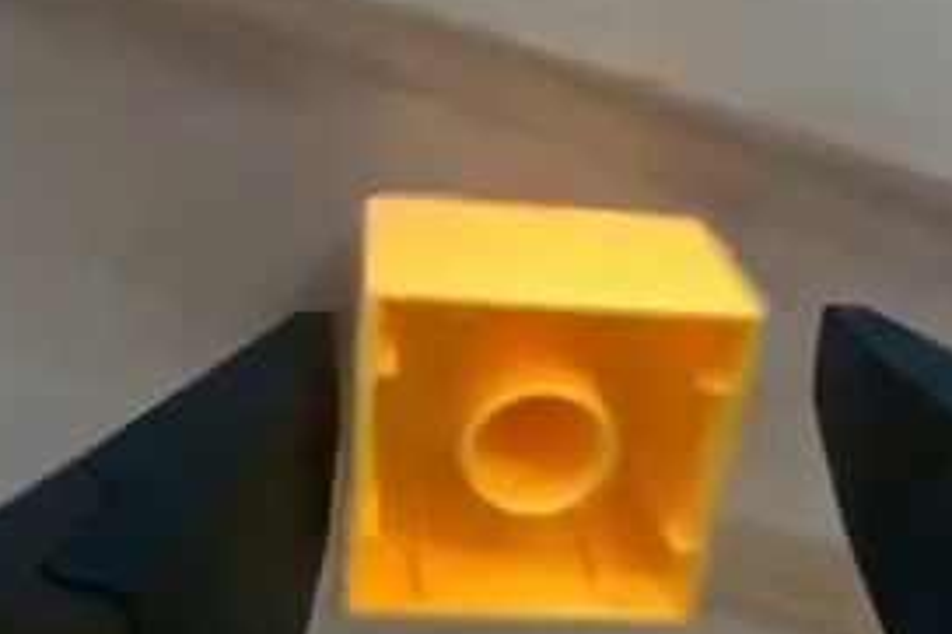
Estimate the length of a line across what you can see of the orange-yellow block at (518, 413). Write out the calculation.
Actual span: about 3.1 cm
Edges: (355, 402), (736, 430)
Apparent span = sqrt((736 - 355)^2 + (430 - 402)^2) = 382 px
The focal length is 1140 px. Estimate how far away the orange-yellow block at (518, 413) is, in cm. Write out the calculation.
Distance = focal length * actual span / apparent span = 1140 * 3.1 / 382 = 9.3 cm
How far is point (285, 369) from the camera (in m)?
0.09
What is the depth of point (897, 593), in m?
0.09
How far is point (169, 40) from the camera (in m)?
0.10
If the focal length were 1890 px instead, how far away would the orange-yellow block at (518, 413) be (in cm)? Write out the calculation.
Distance = focal length * actual span / apparent span = 1890 * 3.1 / 382 = 15.3 cm
